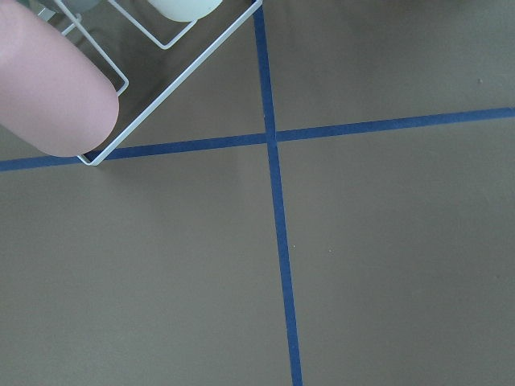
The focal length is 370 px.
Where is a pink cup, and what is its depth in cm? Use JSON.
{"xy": [48, 80], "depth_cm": 22.4}
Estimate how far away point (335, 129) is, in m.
0.360
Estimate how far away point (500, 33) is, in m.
0.359
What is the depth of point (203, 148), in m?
0.359
